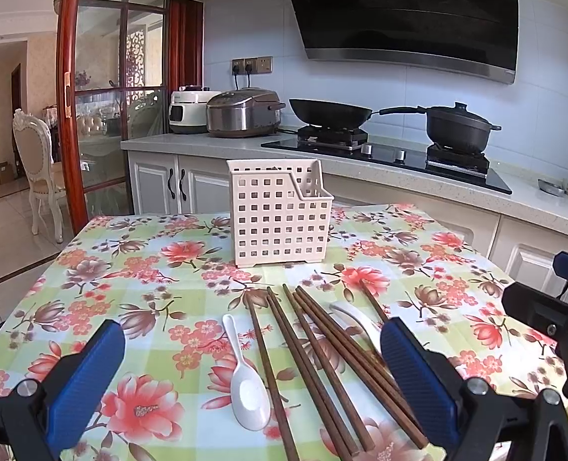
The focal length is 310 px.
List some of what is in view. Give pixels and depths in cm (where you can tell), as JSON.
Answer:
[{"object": "round table", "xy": [134, 257], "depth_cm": 46.6}, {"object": "cream perforated holder", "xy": [279, 212], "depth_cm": 43.5}, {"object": "kitchen counter", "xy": [400, 185], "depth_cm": 74.7}, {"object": "sliding glass door", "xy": [104, 82]}]

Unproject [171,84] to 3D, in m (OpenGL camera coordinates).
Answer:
(-0.642, 0.861, -1.582)

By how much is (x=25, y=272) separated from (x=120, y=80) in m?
1.442

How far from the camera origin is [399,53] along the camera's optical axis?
1024 millimetres

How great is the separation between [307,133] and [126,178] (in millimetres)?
1043

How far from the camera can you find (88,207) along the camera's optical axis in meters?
1.354

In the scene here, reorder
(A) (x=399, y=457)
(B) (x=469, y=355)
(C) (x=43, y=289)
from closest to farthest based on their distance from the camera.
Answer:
(A) (x=399, y=457), (B) (x=469, y=355), (C) (x=43, y=289)

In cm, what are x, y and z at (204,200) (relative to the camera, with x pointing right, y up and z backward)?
(-30.2, 11.4, -115.4)

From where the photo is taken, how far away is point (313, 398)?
0.820ft

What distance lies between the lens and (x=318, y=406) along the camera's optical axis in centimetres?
24.1

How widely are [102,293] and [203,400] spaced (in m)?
0.230

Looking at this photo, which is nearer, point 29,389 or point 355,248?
point 29,389

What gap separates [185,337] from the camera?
313mm

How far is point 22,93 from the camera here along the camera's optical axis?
3.162 meters

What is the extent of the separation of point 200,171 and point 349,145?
54.9cm

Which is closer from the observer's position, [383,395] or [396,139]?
[383,395]

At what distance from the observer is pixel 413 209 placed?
753mm

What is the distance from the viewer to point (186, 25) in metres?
1.493
